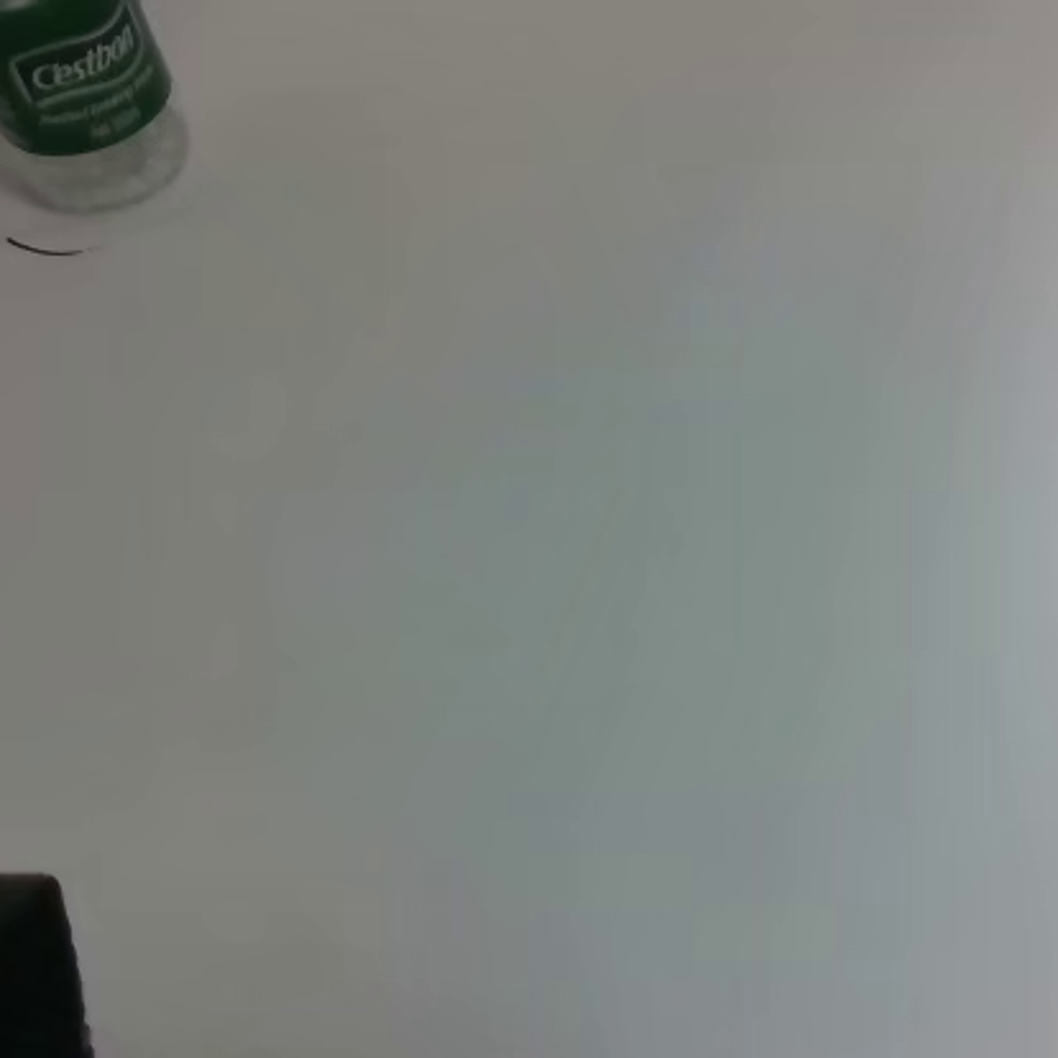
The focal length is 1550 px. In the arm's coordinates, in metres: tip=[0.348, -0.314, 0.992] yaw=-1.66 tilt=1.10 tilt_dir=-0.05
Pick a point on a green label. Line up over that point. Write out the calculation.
Green label: at (60, 90)
Going straight down, the gripper lands: below the picture
Offset right in the picture ≈ -0.187 m
Offset up in the picture ≈ 0.357 m
Picture right, in the arm's axes = (cos(yaw), sin(yaw)) = (cos(-1.66), sin(-1.66)) = (-0.089, -0.996)
Picture up, in the arm's axes = (-sin(yaw), cos(yaw)) = (0.996, -0.089)
Move = offset right * picture right + offset up * picture up = -0.187 * (-0.089, -0.996) + 0.357 * (0.996, -0.089) = (0.372, 0.154) m
Target = tip + move = (0.348, -0.314) + (0.372, 0.154) = (0.720, -0.160) m
Length of the move = sqrt(0.372^2 + 0.154^2) = 0.403 m
Lined up before the move (within 0.02 m)? 0.403 >= 0.02, so no
